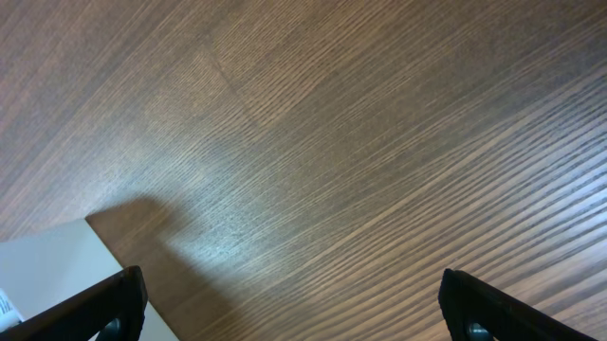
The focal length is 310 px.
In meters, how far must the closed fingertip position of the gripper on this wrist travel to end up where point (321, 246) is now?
0.192

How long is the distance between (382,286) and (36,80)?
0.425 meters

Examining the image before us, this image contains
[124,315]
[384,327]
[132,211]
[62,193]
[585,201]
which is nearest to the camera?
[124,315]

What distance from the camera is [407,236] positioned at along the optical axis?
0.859 feet

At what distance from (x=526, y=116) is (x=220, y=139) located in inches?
10.03

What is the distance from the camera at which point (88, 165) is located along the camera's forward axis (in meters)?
0.337

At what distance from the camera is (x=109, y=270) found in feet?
1.070

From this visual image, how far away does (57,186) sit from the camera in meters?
0.352

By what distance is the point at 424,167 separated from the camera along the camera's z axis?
0.825 feet

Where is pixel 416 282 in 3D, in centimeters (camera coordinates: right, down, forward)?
(10.0, 9.8, 26.5)

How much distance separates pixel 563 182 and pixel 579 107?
55mm

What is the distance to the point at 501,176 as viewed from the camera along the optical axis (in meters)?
0.238

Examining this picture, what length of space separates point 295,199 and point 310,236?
3.7 centimetres

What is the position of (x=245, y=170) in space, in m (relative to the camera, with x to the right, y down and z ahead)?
(-0.052, 0.000, 0.291)

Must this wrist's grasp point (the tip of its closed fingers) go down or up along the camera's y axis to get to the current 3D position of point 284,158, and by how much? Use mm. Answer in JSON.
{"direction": "up", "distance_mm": 45}

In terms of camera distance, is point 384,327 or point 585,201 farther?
point 384,327

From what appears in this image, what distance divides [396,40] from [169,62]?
21.1 cm

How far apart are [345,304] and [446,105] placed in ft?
0.639

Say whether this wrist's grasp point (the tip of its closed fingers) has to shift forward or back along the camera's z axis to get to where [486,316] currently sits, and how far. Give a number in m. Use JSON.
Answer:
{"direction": "back", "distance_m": 0.020}

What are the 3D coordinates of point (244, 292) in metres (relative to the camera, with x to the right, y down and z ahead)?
(-0.057, 0.123, 0.308)

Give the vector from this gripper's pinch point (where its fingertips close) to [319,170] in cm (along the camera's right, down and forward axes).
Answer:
(1.7, -3.4, 17.9)

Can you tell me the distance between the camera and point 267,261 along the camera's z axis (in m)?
0.297

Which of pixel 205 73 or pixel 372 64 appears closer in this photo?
pixel 372 64

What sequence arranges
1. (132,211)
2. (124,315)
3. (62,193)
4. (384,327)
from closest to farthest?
(124,315), (384,327), (132,211), (62,193)

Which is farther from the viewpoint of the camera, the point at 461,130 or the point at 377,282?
the point at 377,282

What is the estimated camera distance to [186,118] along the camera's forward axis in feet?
0.983

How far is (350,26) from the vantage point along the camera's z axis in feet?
0.825
